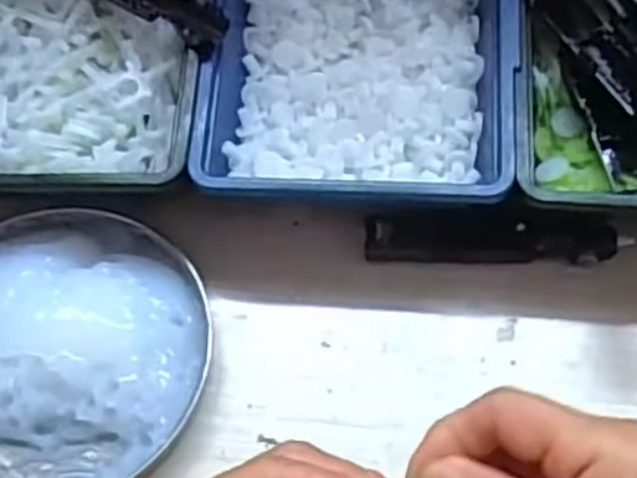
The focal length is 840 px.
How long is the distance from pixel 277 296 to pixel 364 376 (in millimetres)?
58

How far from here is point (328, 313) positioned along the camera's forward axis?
1.328 feet

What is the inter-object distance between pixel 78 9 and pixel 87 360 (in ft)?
0.597

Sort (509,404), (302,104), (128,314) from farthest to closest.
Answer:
1. (302,104)
2. (128,314)
3. (509,404)

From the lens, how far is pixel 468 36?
423mm

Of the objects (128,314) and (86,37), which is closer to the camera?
(128,314)

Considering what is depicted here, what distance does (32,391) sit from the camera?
0.373 metres

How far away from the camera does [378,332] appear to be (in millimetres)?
400

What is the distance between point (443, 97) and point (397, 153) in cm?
3.5

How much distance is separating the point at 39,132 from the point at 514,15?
23.6 cm

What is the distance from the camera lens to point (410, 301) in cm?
40.9

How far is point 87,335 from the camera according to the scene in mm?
371

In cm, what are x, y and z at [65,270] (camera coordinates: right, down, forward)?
(-11.9, 1.5, 39.9)

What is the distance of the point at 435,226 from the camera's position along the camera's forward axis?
1.331 ft

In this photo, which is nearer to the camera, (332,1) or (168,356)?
(168,356)

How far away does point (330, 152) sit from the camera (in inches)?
16.03

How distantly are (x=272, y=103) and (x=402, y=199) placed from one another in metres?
0.091

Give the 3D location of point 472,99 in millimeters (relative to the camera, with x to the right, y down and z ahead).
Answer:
(74, -67, 404)

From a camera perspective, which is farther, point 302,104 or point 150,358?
point 302,104

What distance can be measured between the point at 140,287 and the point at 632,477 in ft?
0.792

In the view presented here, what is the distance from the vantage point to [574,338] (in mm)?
397

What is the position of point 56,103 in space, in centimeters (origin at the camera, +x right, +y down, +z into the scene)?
(-13.0, -6.7, 42.5)

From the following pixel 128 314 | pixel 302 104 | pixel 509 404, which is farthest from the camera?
pixel 302 104
